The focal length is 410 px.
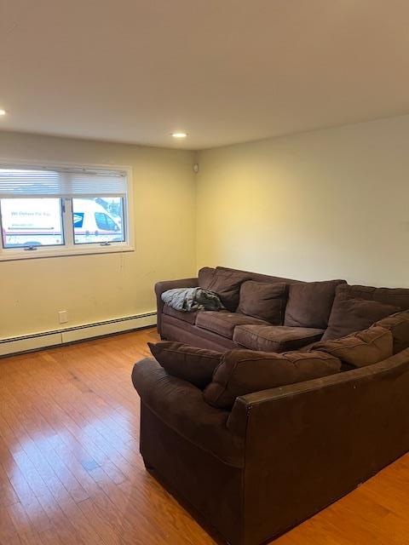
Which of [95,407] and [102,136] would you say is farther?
[102,136]

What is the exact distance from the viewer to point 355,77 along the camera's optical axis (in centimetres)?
225

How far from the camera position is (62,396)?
131 inches

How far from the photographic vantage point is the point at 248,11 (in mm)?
1467

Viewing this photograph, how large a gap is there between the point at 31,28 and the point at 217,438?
1.81 meters

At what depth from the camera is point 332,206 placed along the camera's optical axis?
3848 mm

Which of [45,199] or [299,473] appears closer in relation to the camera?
[299,473]

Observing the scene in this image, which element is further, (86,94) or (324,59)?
(86,94)

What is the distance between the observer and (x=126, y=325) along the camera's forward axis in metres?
4.99

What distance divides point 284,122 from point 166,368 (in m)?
2.38

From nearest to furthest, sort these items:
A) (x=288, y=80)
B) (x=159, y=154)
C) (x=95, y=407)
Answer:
(x=288, y=80)
(x=95, y=407)
(x=159, y=154)

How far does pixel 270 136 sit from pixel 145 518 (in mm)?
3569

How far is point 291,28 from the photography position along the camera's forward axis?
1.61 meters

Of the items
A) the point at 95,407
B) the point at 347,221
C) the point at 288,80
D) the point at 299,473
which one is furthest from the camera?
the point at 347,221

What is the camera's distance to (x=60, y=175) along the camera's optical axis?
4.36 meters

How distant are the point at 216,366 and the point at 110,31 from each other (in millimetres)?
1510

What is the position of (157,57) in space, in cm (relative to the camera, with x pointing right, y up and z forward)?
(-22, 101, 192)

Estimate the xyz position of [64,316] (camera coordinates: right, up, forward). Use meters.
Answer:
(-1.57, -0.49, 4.54)

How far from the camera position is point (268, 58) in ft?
6.32

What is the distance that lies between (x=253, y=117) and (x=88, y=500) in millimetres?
2851

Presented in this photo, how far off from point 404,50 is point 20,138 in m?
3.50

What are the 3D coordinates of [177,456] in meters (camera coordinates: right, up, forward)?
(-0.13, -0.92, 2.04)

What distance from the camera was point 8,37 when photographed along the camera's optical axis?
1681 millimetres
